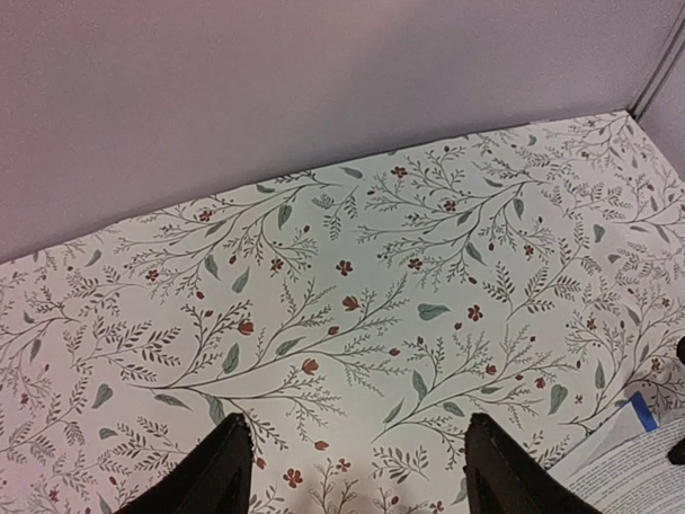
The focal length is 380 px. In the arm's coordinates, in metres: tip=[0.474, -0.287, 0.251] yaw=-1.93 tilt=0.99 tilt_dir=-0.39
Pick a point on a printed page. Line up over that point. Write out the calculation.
Printed page: pixel (632, 479)
Spot straight below the gripper: (346, 447)
Gap right in the picture ≈ 0.296 m
Gap up in the picture ≈ -0.074 m
Picture right, in the arm's axes = (cos(yaw), sin(yaw)) = (cos(-1.93), sin(-1.93)) = (-0.352, -0.936)
Picture up, in the arm's axes = (-sin(yaw), cos(yaw)) = (0.936, -0.352)
Move = gap right × picture right + gap up × picture up = 0.296 × (-0.352, -0.936) + (-0.074) × (0.936, -0.352) = (-0.173, -0.251) m
Target = tip + move = (0.474, -0.287) + (-0.173, -0.251) = (0.301, -0.538) m
Distance to move = √((-0.173)² + (-0.251)²) = 0.305 m
Lined up before the move (within 0.02 m)? 0.305 ≥ 0.02, so no
